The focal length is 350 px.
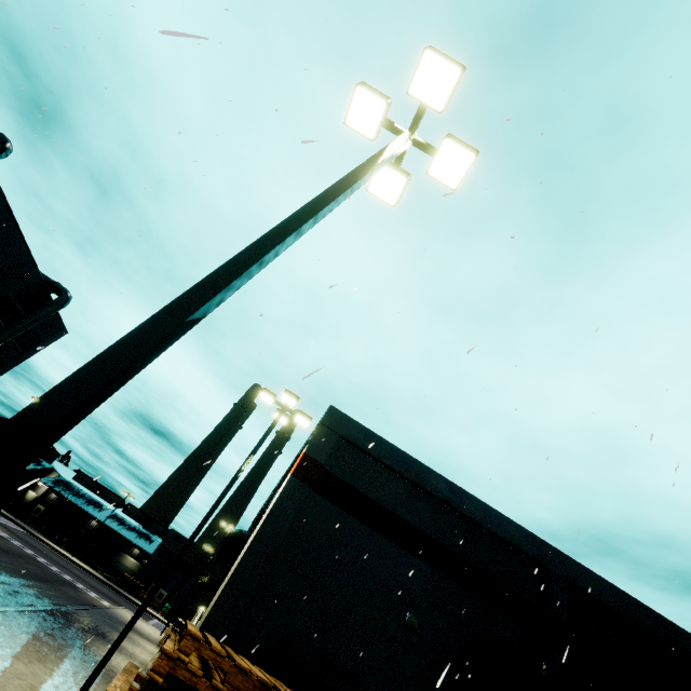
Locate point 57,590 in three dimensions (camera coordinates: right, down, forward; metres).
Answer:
(-19.30, 16.40, 23.17)

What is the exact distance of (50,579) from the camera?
2511cm

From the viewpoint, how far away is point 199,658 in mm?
4367

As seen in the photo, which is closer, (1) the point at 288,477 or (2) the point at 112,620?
(1) the point at 288,477

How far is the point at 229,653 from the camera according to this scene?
4.08 m

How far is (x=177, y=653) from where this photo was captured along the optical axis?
11.4 feet

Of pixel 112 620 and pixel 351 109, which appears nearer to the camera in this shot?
pixel 351 109

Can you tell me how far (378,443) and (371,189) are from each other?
1075cm

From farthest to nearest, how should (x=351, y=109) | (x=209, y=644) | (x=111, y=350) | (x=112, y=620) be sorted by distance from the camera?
(x=112, y=620)
(x=351, y=109)
(x=209, y=644)
(x=111, y=350)

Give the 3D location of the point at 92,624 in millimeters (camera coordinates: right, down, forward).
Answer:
(-13465, 14844, 18375)

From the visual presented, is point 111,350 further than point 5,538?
No

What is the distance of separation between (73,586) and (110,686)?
36332 mm

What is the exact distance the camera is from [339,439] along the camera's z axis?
1459 cm

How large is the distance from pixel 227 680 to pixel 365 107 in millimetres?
8216

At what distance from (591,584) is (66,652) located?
2004 cm

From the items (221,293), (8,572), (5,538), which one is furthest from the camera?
(5,538)

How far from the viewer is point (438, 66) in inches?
211

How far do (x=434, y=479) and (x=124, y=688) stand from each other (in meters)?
12.9

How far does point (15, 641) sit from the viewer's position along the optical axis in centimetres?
1023

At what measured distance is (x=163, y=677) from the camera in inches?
135

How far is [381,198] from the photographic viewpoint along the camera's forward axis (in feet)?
23.1

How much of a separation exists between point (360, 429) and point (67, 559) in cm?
5416

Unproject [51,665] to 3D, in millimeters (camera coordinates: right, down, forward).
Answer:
(-8715, 9483, 10234)
